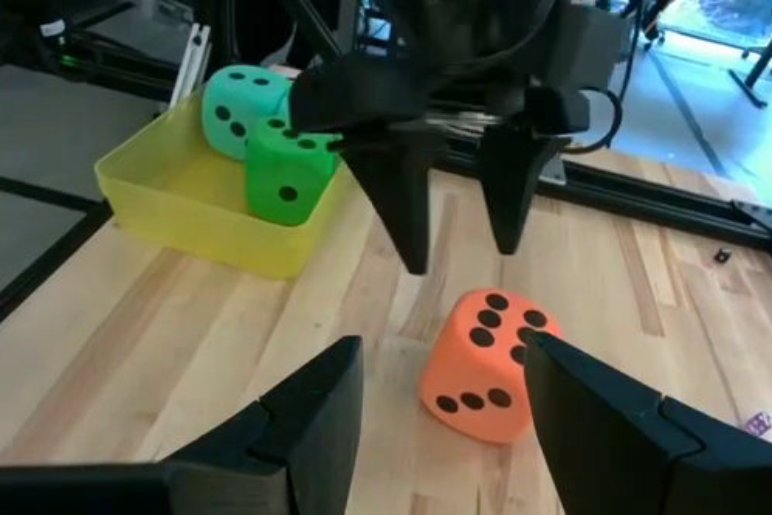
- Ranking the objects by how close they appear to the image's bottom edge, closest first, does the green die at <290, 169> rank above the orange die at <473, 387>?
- No.
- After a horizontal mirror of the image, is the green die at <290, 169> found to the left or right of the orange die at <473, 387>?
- Right.
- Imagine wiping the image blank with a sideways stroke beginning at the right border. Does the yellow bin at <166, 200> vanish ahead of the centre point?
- No.
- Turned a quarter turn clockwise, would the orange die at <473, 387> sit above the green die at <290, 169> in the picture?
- No.
